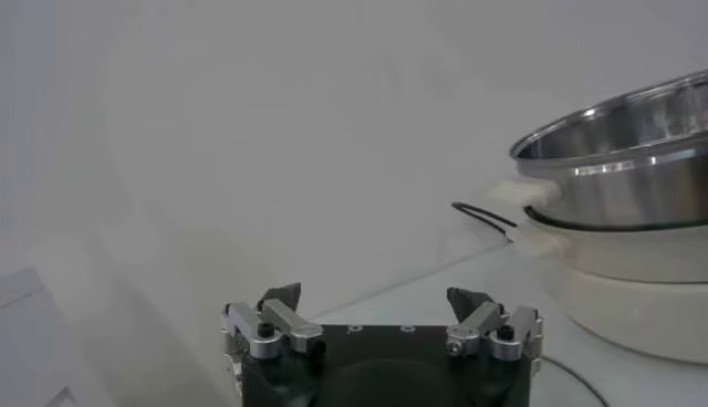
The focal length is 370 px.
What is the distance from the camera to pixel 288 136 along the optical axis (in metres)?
0.637

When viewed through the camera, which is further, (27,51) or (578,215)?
(27,51)

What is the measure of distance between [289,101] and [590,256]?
495mm

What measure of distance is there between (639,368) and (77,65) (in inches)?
33.90

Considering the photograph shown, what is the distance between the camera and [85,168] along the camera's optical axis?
61.5 cm

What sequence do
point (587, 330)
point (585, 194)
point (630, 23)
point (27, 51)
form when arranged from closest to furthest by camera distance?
point (585, 194), point (587, 330), point (27, 51), point (630, 23)

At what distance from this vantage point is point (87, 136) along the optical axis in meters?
0.606

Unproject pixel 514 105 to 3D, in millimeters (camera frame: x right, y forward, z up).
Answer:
(291, 663, 182)

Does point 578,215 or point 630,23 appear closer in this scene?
point 578,215

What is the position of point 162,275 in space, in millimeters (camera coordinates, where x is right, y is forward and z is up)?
(-354, 661, -129)

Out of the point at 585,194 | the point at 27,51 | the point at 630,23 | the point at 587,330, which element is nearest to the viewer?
the point at 585,194

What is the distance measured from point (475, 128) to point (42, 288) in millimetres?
775

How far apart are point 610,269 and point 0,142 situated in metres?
0.887

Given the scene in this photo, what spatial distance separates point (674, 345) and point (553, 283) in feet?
0.418

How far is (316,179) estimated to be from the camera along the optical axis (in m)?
0.655

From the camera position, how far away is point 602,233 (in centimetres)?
33.6

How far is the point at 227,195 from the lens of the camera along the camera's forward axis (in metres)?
0.645

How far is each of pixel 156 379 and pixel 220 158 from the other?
0.446 metres

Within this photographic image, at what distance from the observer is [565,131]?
0.514m

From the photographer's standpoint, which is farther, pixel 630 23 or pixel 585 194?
pixel 630 23

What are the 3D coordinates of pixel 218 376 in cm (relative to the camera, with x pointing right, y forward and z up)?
(-26.7, 70.3, -33.3)

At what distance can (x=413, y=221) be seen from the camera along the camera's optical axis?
0.689 metres

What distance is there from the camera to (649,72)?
670mm
